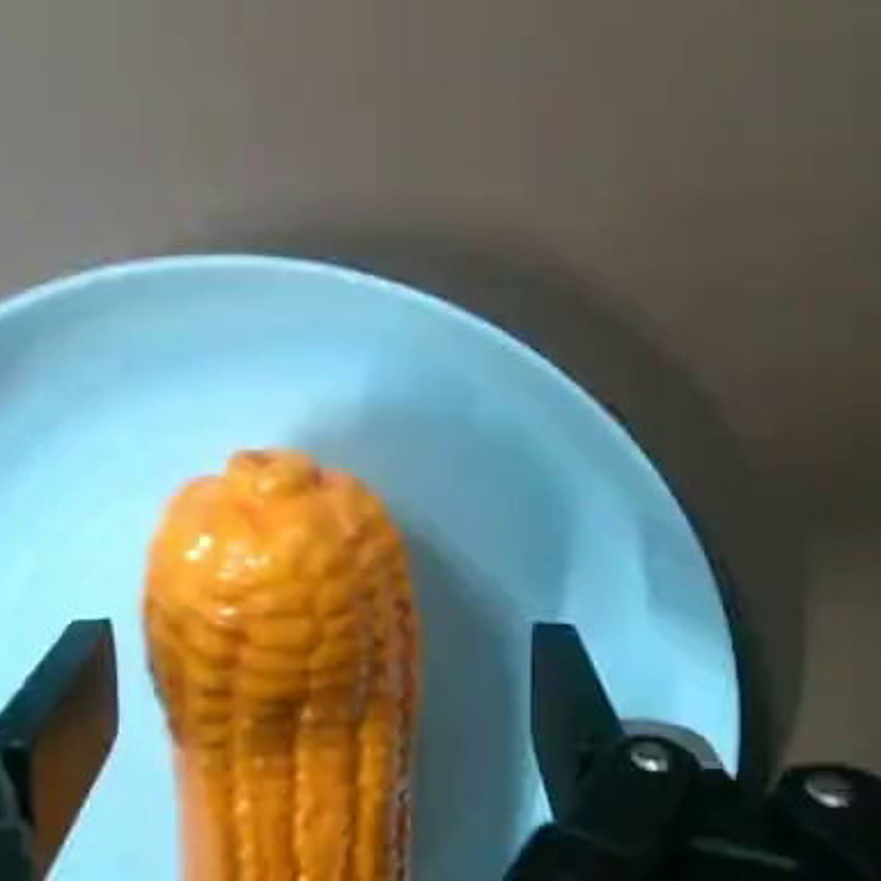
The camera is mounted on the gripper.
The distance from the fingertips to the corn is 2cm.
